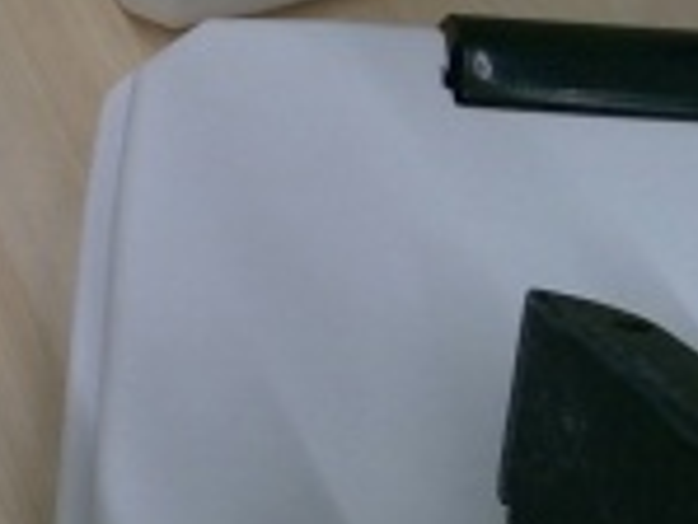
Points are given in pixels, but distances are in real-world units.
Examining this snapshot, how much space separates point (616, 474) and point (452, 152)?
0.273 feet

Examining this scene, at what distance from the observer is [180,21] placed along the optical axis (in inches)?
7.45

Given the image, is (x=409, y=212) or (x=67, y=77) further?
(x=67, y=77)

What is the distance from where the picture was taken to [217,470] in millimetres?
133

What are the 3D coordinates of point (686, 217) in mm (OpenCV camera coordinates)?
(49, -7, 169)

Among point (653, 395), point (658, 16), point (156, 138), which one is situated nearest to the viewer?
point (653, 395)

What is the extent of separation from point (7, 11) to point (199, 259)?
8.0cm

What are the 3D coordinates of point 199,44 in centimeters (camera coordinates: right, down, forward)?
(-2.4, -3.5, 16.5)

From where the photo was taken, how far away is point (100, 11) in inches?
7.75

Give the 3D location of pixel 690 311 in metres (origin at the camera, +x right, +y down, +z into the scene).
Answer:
(0.048, 0.007, 0.161)

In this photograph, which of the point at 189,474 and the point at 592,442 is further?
the point at 189,474

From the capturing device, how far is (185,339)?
0.461 ft

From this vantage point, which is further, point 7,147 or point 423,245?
point 7,147

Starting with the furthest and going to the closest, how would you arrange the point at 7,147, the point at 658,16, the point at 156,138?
the point at 658,16 → the point at 7,147 → the point at 156,138

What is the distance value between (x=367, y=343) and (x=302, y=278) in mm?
13

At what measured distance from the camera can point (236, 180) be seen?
15.4cm

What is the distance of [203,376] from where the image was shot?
0.138 m

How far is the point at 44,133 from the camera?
181mm

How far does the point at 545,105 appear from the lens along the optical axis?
0.565ft

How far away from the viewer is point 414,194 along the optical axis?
160mm

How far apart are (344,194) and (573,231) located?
0.113 ft

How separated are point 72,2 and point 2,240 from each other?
0.055 m
